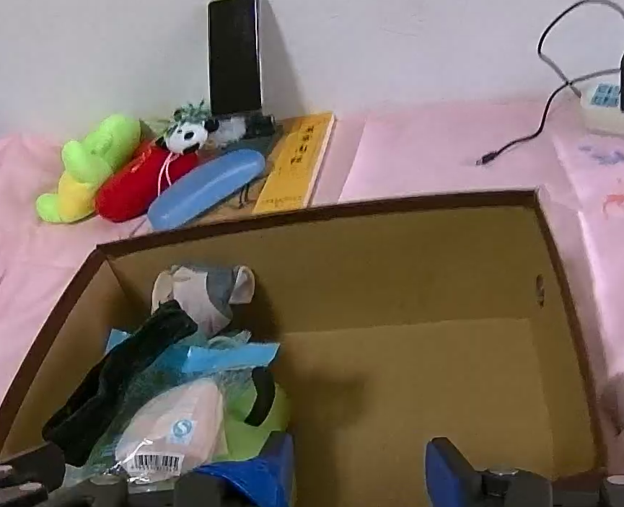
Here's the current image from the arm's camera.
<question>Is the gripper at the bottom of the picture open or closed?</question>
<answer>Open</answer>
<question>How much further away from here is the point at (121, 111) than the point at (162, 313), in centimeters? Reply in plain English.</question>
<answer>The camera's distance to the point at (121, 111) is greater than its distance to the point at (162, 313) by 45.3 centimeters.</answer>
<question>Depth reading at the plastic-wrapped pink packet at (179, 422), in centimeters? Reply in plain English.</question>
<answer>The range from the camera to the plastic-wrapped pink packet at (179, 422) is 24.3 centimeters.</answer>
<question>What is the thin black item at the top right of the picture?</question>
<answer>a black cable</answer>
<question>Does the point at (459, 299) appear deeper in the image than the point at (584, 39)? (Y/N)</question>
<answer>N</answer>
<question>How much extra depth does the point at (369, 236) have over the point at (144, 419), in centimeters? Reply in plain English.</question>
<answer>The depth of the point at (369, 236) minus the depth of the point at (144, 419) comes out to 10.6 centimeters.</answer>
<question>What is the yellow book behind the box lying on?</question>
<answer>a pink cloth</answer>
